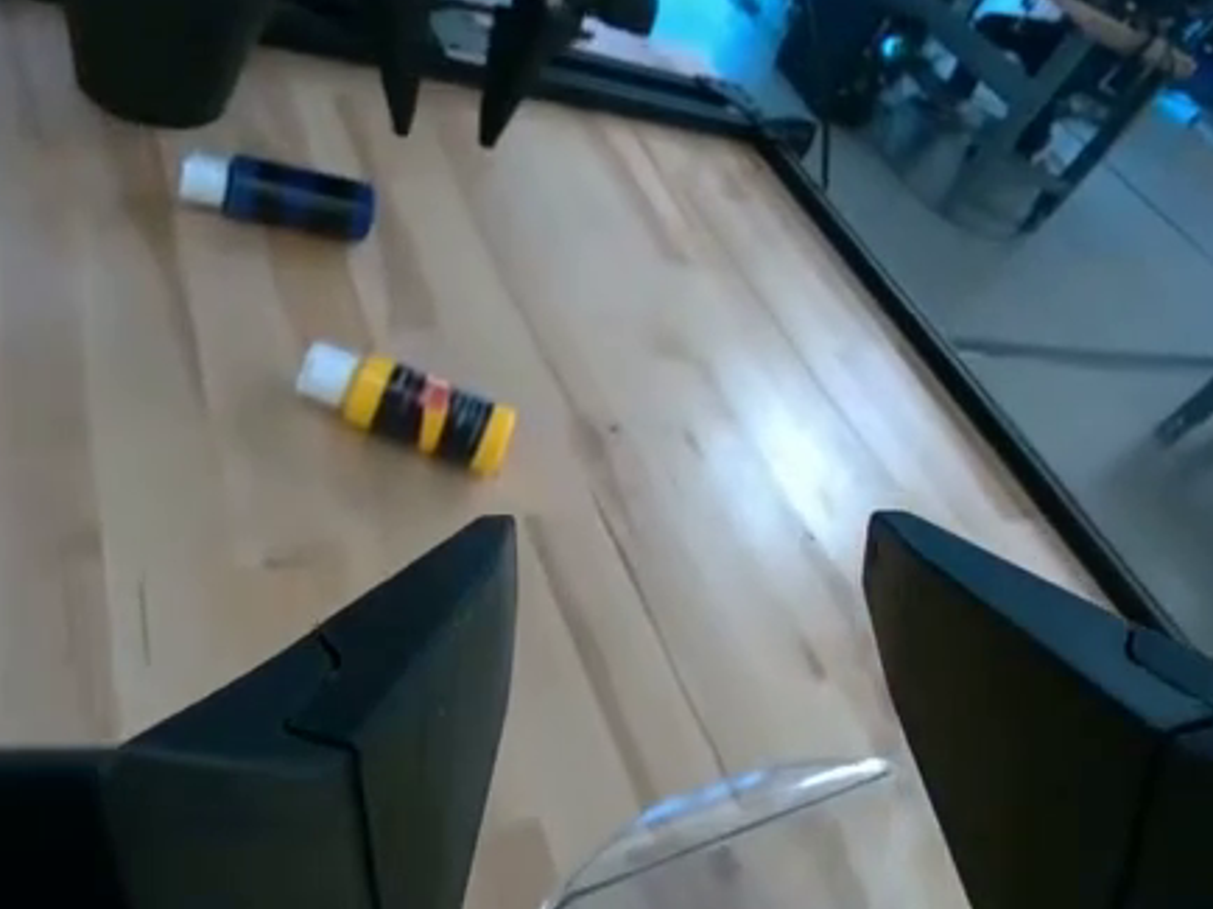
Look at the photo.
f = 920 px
Q: If the camera were level and pointing due north, would the blue bottle at column 261, row 191 be toward the east or west?
A: west
Q: If the box drawn around the white cap at column 205, row 166 is expanded until it covers the yellow bottle at column 398, row 401 too, which vertical edge of the box stays where it was, the right or left one?
A: left
Q: Suppose a camera move to centre the yellow bottle at column 398, row 401 is too small. Which side of centre will the yellow bottle at column 398, row 401 still be on, right or left?
A: left
Q: Which border of the image, right or left, is nearer to the blue bottle at column 261, row 191?
A: left
Q: Gust hitting the white cap at column 205, row 166 on its outward-facing side: would it move left or right in the photo?
A: right
